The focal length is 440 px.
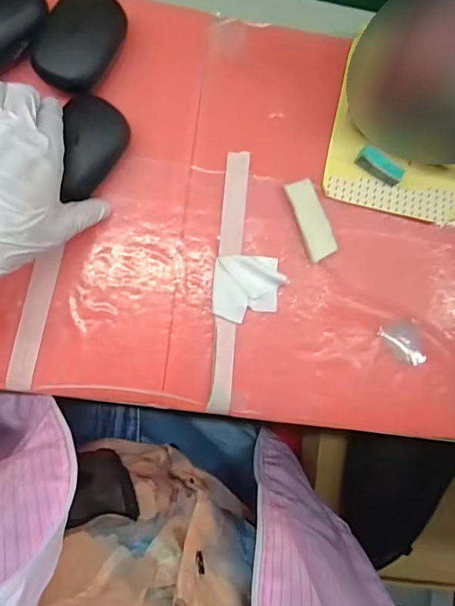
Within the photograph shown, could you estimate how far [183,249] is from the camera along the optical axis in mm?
365

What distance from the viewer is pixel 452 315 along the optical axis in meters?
0.396

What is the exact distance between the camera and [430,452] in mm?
530

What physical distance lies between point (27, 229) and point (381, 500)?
506mm

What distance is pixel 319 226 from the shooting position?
374 mm

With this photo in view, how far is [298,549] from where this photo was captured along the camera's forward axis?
284mm

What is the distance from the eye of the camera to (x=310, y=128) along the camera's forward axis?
0.385 m

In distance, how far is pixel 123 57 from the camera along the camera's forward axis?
35.3 centimetres

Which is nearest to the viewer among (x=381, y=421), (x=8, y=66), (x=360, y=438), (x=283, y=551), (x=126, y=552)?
(x=126, y=552)

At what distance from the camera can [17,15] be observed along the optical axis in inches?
12.76

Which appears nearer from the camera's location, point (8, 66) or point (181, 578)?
point (181, 578)

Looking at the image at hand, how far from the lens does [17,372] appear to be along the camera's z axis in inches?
13.52

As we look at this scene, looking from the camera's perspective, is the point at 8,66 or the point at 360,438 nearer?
the point at 8,66

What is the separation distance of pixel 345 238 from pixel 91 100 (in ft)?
0.789

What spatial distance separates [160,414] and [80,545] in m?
0.246

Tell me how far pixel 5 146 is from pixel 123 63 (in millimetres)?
147

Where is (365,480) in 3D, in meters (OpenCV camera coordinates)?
(0.171, 0.219, 0.563)

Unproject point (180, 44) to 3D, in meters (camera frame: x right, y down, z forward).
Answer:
(-0.041, -0.224, 0.368)

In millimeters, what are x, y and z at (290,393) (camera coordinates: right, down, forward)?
(52, 75, 372)

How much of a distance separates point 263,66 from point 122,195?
0.171m

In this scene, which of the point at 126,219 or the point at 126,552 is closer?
the point at 126,552

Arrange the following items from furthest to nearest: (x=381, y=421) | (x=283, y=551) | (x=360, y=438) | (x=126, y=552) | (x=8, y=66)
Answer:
(x=360, y=438) → (x=381, y=421) → (x=8, y=66) → (x=283, y=551) → (x=126, y=552)

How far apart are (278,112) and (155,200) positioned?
13.5cm
